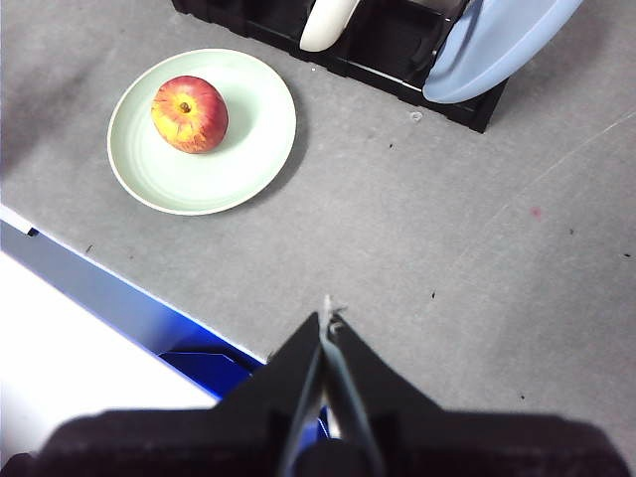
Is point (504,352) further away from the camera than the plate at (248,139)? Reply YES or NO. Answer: NO
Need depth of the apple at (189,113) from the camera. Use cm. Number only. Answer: 43.1
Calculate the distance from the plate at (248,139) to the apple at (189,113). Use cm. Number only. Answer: 7.4
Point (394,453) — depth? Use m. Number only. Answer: 0.061
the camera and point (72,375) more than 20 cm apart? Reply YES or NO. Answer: YES
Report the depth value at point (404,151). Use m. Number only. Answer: 0.476
